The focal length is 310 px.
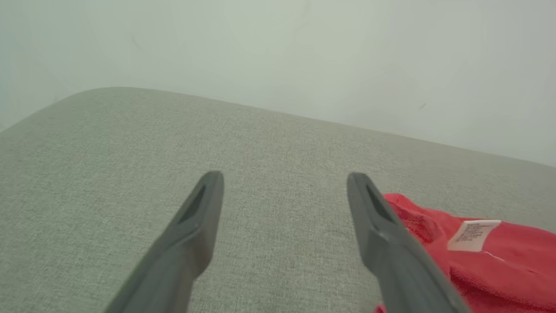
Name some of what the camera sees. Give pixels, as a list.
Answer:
- label (474, 234)

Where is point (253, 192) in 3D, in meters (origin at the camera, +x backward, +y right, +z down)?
(-0.274, -0.021, 0.032)

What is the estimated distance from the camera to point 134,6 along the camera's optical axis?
0.577 m

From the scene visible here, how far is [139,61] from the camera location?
62.5 cm

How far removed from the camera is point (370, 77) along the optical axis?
609 mm

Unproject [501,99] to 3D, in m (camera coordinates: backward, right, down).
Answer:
(-0.607, 0.442, -0.112)

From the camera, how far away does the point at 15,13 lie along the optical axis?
589 mm

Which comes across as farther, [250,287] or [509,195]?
[509,195]

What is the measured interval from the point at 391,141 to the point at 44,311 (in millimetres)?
402

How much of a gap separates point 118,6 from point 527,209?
2.320ft

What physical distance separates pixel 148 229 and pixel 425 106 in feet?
1.914

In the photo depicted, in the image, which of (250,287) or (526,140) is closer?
(250,287)

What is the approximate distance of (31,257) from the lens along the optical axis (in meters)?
0.196

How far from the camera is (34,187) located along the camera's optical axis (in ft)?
0.825

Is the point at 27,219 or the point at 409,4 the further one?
the point at 409,4

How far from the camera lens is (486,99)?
60.9 cm

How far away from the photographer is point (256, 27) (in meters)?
0.582

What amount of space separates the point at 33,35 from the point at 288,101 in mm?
531
